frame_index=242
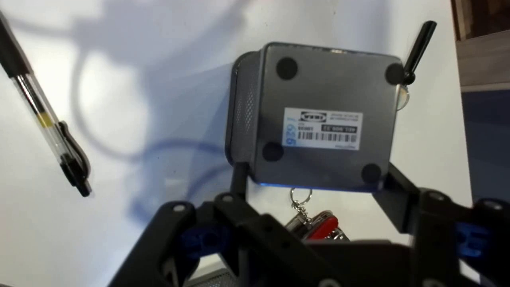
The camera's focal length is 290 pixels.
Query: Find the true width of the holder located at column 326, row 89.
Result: About 67 millimetres
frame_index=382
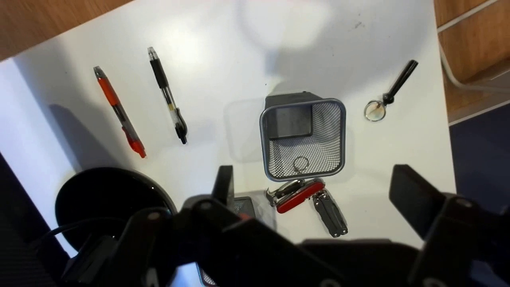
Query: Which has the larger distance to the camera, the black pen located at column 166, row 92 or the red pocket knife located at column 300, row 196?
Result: The red pocket knife
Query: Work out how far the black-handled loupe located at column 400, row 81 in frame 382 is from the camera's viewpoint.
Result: About 421 millimetres
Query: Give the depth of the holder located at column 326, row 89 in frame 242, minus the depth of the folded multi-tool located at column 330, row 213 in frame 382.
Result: -359 millimetres
